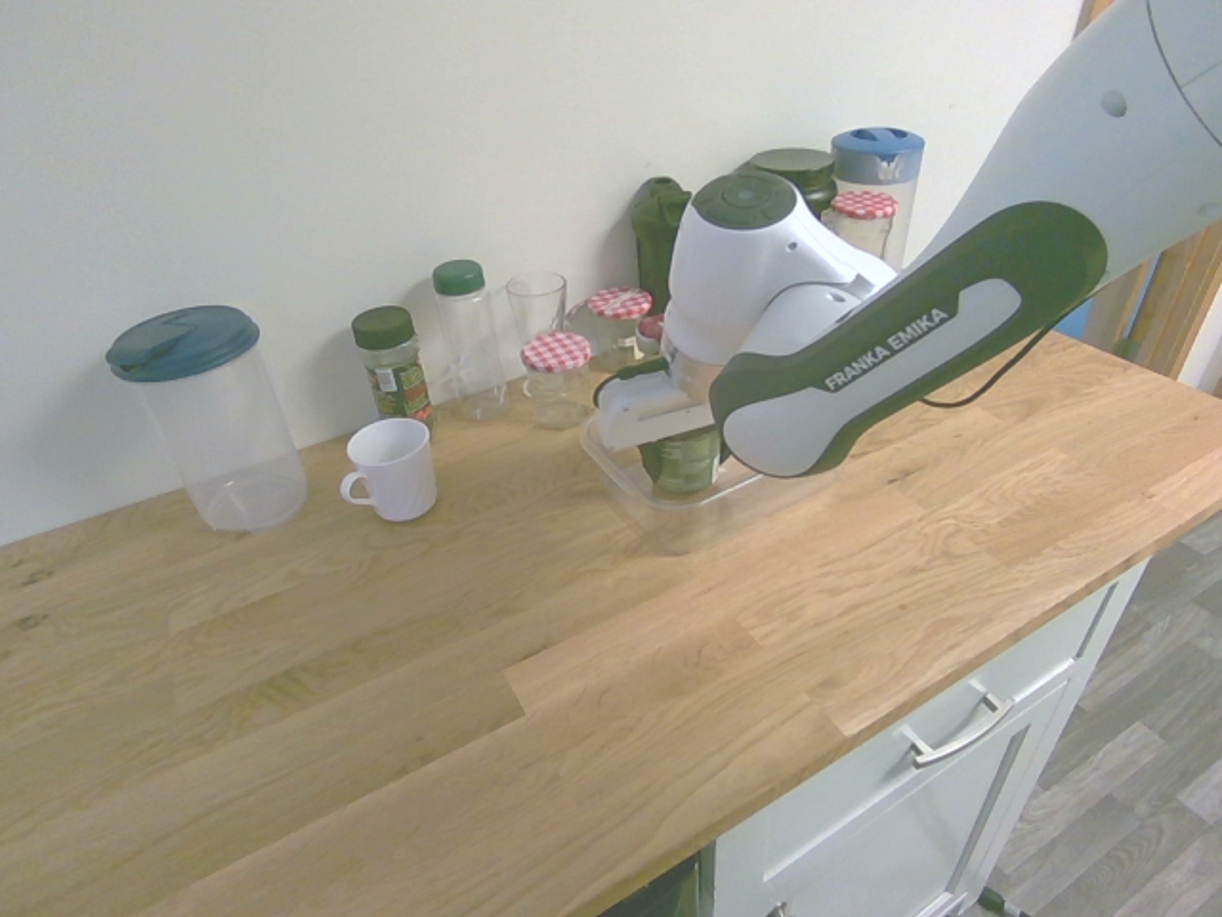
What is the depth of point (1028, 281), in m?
0.347
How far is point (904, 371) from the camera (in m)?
0.408
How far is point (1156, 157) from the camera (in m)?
0.314
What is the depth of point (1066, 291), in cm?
34.5
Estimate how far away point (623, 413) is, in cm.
64.4
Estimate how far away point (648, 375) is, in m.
0.632
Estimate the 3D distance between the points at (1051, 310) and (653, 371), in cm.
32.5
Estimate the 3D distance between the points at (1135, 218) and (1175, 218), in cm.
1.7
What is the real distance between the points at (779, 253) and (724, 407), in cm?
11.1
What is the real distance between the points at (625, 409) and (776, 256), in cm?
19.3
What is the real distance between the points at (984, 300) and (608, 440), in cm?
36.4
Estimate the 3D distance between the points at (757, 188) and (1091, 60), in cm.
21.4
